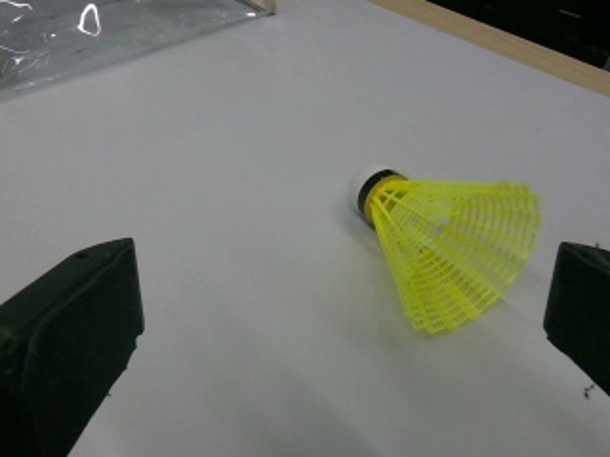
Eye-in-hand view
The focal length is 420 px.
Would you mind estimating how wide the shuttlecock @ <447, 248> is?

60 mm

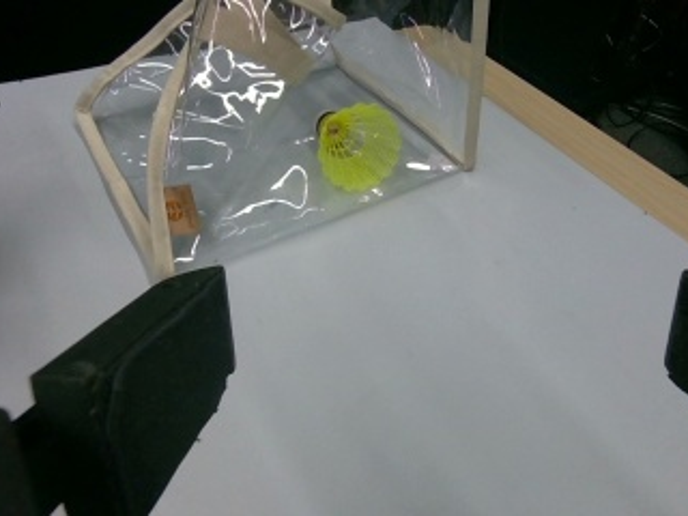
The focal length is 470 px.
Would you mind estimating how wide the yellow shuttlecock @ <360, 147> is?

65 mm

